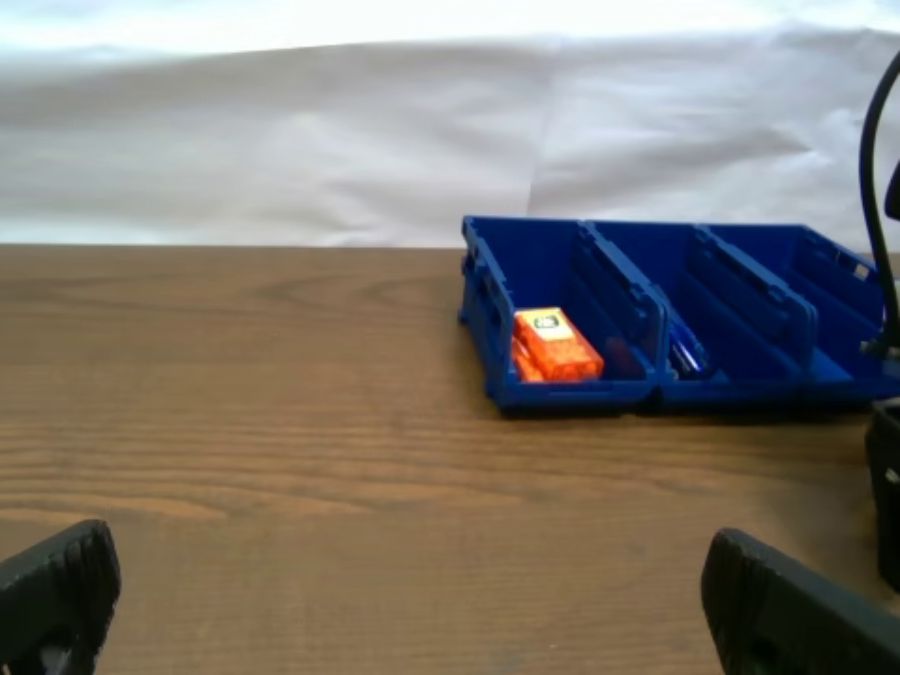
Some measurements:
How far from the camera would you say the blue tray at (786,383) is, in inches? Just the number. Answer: 15.3
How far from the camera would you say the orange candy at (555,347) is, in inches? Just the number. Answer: 15.4
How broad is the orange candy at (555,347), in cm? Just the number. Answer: 5.1
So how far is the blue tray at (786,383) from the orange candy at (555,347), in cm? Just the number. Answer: 15.0
